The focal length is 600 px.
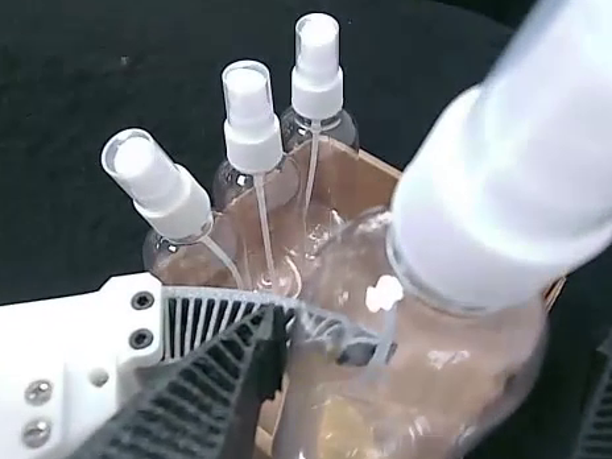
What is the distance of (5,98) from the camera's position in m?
0.415

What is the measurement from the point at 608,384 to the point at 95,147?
35.3 cm

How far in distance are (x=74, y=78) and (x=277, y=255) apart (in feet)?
0.702

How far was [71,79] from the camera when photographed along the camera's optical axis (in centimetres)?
42.2

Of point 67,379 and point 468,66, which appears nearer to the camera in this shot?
point 67,379

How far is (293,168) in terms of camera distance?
0.917ft

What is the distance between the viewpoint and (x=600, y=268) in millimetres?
335

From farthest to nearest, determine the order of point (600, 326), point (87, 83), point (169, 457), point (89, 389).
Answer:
point (87, 83), point (600, 326), point (89, 389), point (169, 457)

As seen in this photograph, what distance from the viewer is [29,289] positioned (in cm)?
33.5

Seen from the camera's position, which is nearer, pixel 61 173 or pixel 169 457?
pixel 169 457

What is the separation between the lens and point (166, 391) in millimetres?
99

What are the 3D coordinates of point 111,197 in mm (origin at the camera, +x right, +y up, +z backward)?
(-118, 20, -367)

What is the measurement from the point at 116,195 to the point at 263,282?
0.381 ft

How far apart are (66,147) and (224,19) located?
0.157m

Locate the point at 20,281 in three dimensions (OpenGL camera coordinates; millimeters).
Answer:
(-157, -29, -338)

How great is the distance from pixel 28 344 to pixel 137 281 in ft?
0.092

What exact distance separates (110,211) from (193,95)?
0.103 meters

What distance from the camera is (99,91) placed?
0.414m

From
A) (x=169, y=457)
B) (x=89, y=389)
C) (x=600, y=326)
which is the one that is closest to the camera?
(x=169, y=457)

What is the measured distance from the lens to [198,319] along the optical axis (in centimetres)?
15.6

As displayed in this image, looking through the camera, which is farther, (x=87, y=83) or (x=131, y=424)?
(x=87, y=83)

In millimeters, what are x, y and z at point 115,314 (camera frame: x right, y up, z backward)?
(-46, -20, -146)

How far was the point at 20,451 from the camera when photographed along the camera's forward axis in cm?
12.1
